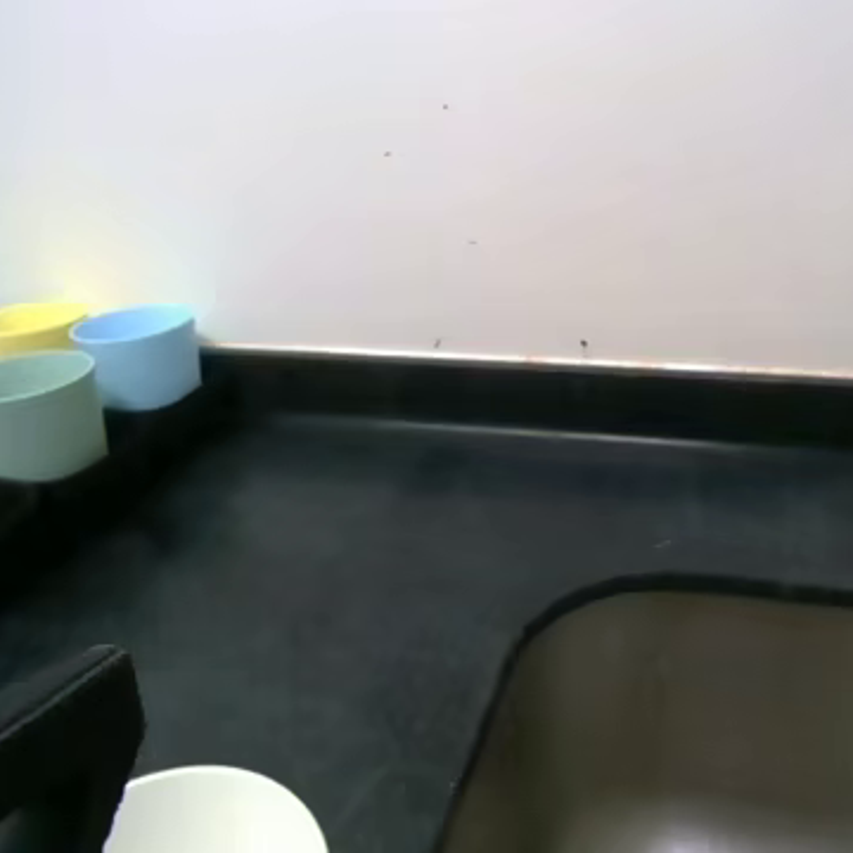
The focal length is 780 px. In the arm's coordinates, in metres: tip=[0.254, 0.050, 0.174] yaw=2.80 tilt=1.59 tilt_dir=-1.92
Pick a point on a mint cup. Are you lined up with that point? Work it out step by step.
Mint cup: pixel (27, 411)
Where the gripper would land, going straight down: below the picture
Error right in the picture ≈ -0.273 m
Error up in the picture ≈ 0.298 m
Picture right, in the arm's axes = (cos(yaw), sin(yaw)) = (cos(2.80), sin(2.80)) = (-0.942, 0.335)
Picture up, in the arm's axes = (-sin(yaw), cos(yaw)) = (-0.335, -0.942)
Move = error right × picture right + error up × picture up = -0.273 × (-0.942, 0.335) + 0.298 × (-0.335, -0.942) = (0.157, -0.372) m
Target = tip + move = (0.254, 0.050) + (0.157, -0.372) = (0.411, -0.322) m
Length of the move = √(0.157² + (-0.372)²) = 0.404 m
Lined up (within 0.02 m)? 0.404 ≥ 0.02, so no
